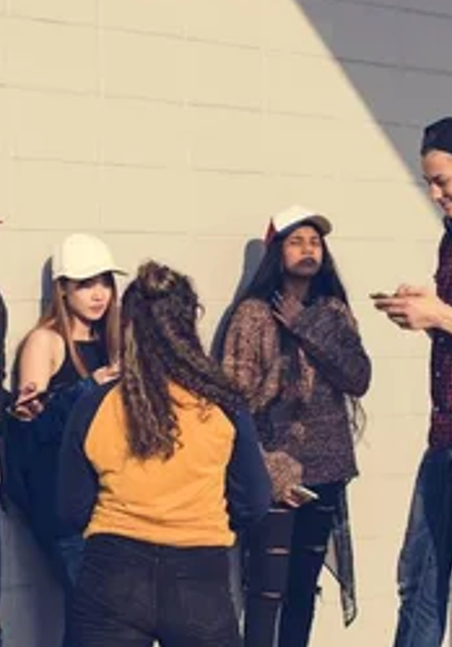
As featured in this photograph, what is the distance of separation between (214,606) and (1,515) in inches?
64.4

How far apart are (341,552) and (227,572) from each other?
2.20 meters

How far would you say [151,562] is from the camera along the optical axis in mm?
6681

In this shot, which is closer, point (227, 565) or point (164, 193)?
point (227, 565)

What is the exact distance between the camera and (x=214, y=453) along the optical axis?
6.77m

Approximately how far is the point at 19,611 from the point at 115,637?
63.9 inches

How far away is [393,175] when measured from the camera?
32.6 ft

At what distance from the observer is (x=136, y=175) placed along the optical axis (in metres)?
8.67

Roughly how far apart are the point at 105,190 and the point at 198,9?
936 millimetres

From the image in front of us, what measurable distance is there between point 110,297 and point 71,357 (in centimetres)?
26

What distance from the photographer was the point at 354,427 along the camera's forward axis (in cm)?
949

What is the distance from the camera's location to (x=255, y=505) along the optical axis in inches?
274

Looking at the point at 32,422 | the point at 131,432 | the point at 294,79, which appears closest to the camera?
the point at 131,432

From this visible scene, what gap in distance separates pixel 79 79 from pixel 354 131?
1717mm

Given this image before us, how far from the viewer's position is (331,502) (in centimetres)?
890

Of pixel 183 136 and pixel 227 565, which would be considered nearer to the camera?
pixel 227 565

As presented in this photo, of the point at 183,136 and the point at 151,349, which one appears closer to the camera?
the point at 151,349

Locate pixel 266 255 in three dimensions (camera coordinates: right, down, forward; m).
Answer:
(0.16, -0.27, 8.98)

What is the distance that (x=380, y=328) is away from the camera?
983 centimetres

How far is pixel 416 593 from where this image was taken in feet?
25.8

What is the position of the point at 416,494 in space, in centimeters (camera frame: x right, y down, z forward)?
(67, 60, 795)

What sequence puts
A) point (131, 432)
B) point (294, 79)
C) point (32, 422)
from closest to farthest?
point (131, 432)
point (32, 422)
point (294, 79)

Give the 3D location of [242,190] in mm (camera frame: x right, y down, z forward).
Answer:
(69, -539, 9158)
